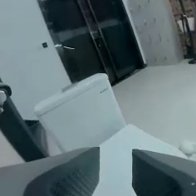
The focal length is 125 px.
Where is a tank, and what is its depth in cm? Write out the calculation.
Location: (78, 108)
Edge pixels: (47, 131), (116, 100)
Apparent span = √((116 - 47)² + (131 - 100)²) = 76 px
Real span ≈ 34.6 cm
Distance = focal length · real span / apparent span = 125 · 34.6 / 76 = 56.9 cm
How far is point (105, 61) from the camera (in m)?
2.879
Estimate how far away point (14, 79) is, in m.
1.797
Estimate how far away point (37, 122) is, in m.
2.010
